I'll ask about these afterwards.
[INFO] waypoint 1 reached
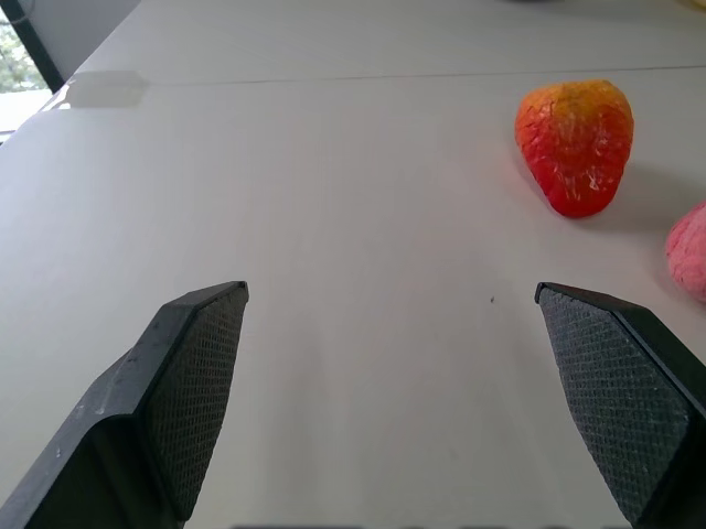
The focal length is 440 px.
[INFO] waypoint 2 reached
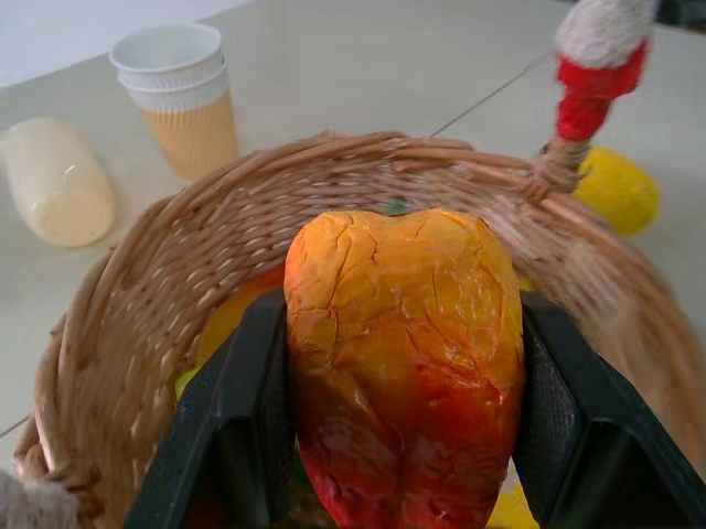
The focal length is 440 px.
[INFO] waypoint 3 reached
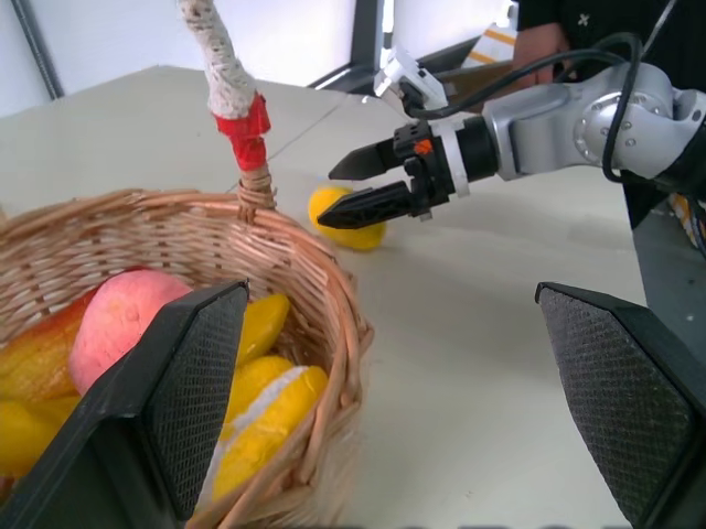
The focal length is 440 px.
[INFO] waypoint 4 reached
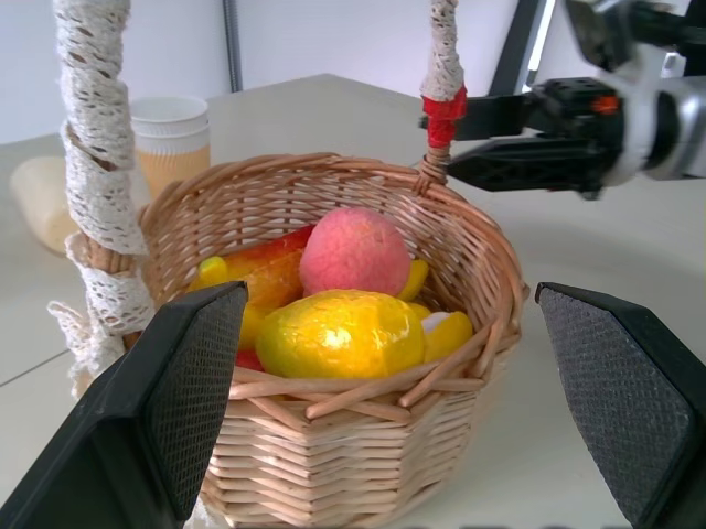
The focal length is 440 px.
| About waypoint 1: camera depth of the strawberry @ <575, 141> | 0.201 metres |
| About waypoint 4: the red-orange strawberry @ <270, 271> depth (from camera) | 0.258 metres |
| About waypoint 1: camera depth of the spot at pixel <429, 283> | 0.183 metres |
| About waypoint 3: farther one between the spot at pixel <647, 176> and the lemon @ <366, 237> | the lemon @ <366, 237> |
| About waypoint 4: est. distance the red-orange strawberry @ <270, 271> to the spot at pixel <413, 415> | 0.137 metres |
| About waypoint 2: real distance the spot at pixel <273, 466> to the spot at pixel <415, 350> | 0.029 metres |
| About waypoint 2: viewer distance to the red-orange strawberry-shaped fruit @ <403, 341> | 0.073 metres |
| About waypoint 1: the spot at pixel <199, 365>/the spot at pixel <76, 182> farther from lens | the spot at pixel <76, 182> |
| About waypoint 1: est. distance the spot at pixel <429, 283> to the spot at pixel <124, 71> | 0.328 metres |
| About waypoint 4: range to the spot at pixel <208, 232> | 0.271 metres |
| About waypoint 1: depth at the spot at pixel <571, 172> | 0.204 metres |
